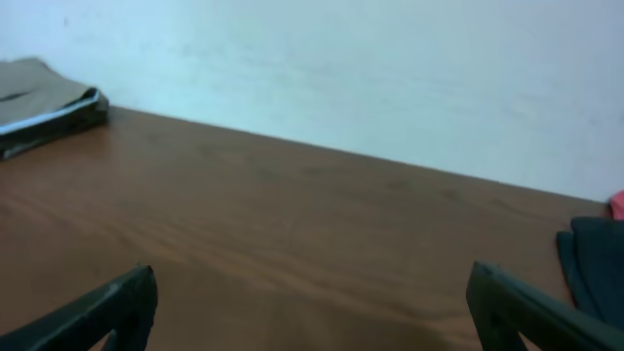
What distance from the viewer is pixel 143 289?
9.1 cm

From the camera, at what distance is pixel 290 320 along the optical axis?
28.0 cm

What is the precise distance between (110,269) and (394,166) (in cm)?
44.7

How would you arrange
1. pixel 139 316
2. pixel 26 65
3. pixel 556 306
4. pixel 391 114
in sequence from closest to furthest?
pixel 556 306
pixel 139 316
pixel 391 114
pixel 26 65

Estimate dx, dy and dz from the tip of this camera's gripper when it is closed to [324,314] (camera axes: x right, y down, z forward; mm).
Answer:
(14, 93, 193)

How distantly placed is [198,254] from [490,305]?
1.017 feet

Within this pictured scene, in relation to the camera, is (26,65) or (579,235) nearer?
(579,235)

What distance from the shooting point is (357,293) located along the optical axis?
0.311 meters

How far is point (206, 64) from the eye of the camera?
23.26 inches

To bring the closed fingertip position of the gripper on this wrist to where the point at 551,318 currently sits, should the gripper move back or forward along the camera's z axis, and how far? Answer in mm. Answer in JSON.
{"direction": "back", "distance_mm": 32}

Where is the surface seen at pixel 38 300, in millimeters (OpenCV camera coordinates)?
(-236, 110, 273)

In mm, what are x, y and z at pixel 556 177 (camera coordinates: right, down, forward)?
(401, 6, 508)

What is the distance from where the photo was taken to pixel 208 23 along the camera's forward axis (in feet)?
1.818

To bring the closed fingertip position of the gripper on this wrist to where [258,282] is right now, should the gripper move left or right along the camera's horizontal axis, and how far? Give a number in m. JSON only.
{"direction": "left", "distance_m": 0.050}

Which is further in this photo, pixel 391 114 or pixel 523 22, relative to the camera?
pixel 391 114

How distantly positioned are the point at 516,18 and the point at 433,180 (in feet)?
0.847

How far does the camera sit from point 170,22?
0.574m

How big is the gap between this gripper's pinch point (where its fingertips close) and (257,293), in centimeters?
22.6

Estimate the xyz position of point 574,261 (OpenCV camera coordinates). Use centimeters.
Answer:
(32.1, 10.6, 37.8)

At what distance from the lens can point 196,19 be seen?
55.7 centimetres

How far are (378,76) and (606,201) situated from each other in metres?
0.418

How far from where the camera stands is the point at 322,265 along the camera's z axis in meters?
0.341

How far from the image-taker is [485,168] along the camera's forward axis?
53.3cm

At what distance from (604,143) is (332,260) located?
0.451 metres

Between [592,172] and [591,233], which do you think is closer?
[591,233]

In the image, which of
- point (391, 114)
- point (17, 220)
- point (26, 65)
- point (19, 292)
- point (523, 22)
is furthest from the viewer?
point (26, 65)

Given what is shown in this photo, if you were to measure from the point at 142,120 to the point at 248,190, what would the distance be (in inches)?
13.38
